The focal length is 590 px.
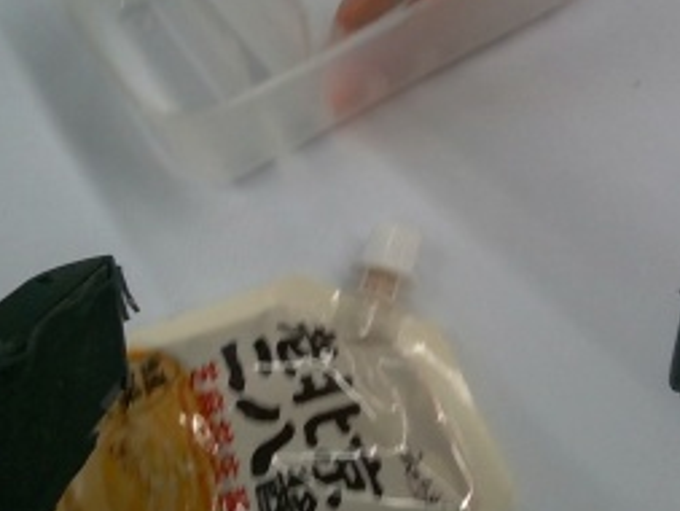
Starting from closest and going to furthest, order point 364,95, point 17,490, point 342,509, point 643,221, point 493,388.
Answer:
point 17,490
point 342,509
point 493,388
point 643,221
point 364,95

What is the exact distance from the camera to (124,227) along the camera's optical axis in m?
0.23

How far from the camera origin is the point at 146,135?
245 millimetres

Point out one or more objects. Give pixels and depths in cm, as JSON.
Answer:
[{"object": "spouted pouch", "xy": [342, 447], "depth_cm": 16.8}]

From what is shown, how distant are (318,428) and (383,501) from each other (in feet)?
0.09

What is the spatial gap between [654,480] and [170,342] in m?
0.15

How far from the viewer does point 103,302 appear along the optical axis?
0.272 feet

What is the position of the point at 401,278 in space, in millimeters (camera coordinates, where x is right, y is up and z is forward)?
(20, -7, 187)

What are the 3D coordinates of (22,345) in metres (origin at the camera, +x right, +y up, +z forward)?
(-0.036, -0.010, 0.066)

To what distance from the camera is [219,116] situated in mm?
192

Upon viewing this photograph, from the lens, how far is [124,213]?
8.95 inches

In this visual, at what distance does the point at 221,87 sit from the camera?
0.833 feet

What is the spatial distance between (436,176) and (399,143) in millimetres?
21

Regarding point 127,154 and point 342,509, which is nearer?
point 342,509

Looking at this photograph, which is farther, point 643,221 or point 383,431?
point 643,221

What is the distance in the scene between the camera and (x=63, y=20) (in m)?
0.28

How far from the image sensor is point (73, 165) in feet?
0.79

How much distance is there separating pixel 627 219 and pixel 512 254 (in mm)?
46
